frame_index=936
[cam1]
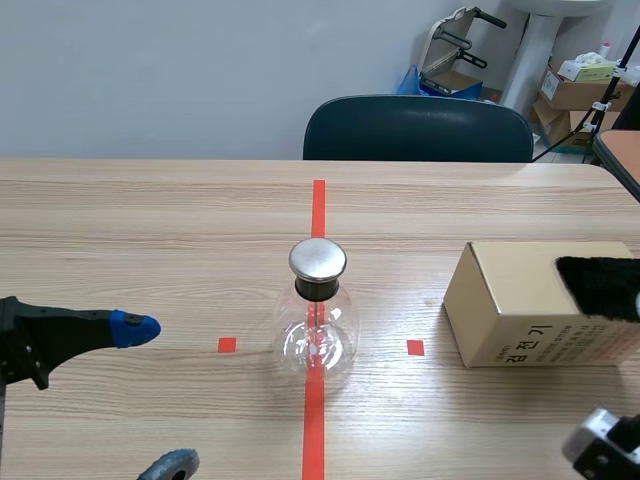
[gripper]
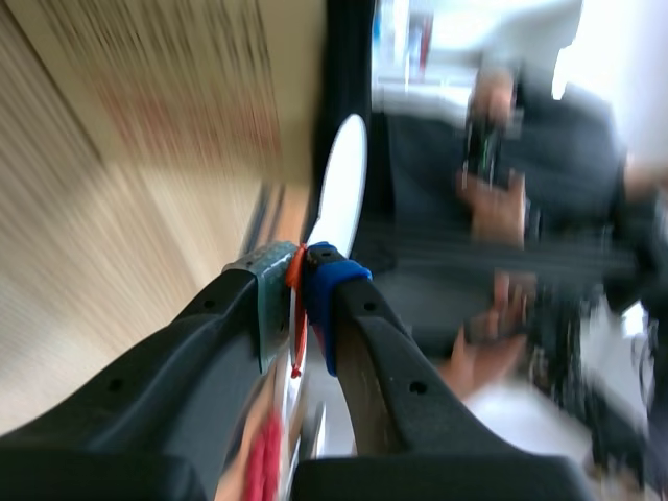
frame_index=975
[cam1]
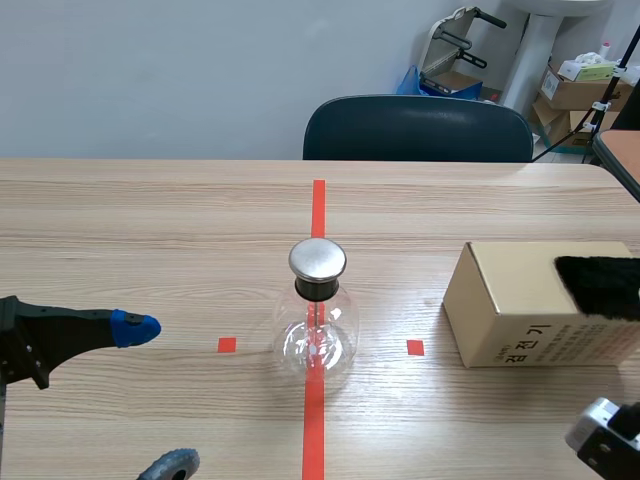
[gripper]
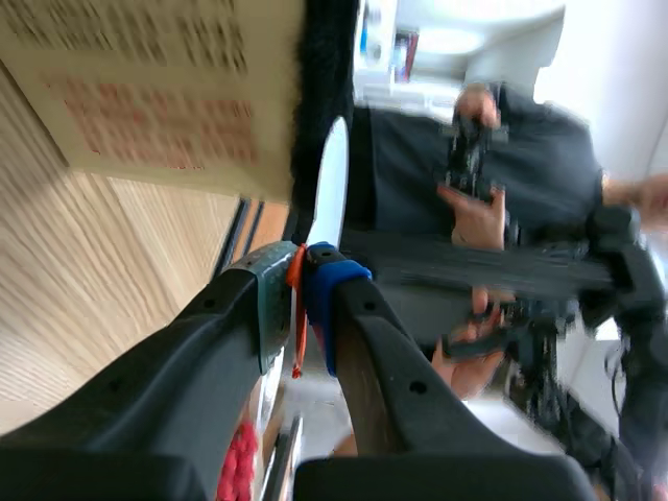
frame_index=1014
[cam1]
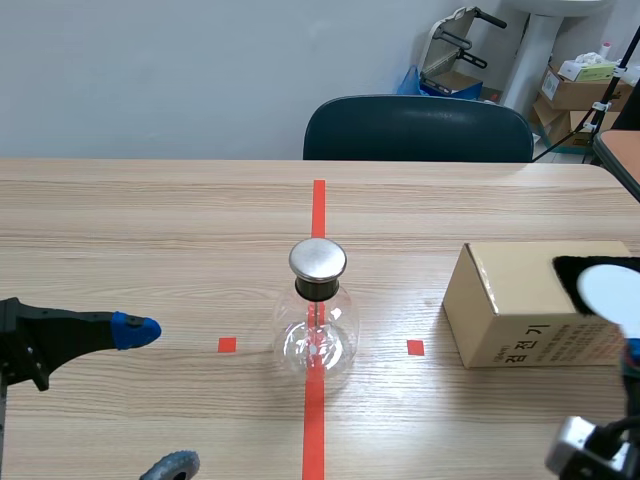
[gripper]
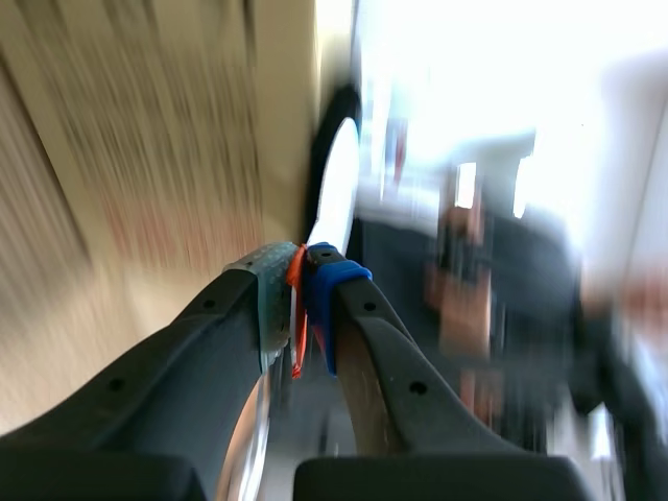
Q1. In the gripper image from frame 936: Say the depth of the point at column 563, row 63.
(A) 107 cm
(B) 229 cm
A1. B

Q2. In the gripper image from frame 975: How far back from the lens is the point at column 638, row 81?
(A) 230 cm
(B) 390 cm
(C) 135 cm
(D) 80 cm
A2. A

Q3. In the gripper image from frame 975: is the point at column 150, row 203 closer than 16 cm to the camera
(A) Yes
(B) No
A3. B

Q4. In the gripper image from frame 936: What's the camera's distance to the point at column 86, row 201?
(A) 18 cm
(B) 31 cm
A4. A

